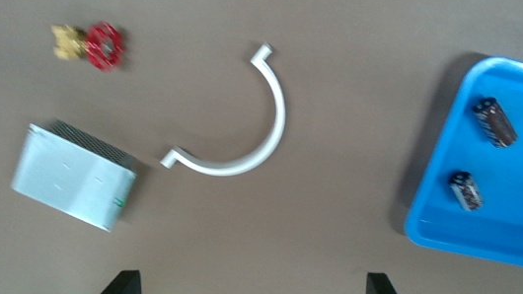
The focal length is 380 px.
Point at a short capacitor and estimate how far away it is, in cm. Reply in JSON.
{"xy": [492, 118], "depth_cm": 45.9}
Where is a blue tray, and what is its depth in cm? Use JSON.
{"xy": [521, 179], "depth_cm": 52.2}
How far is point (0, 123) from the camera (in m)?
0.489
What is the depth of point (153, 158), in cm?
50.7
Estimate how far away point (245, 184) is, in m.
0.521
